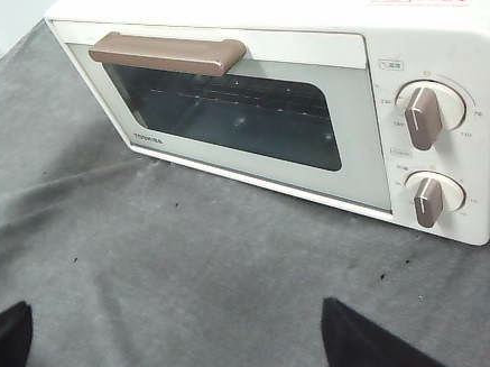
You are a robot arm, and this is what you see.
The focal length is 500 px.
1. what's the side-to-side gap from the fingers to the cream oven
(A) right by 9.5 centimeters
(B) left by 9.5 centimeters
(A)
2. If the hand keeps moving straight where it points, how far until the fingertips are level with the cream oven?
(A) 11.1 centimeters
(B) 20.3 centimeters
(B)
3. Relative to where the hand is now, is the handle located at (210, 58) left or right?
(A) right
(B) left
(A)
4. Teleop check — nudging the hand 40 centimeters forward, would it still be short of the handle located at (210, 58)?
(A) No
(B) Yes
(A)
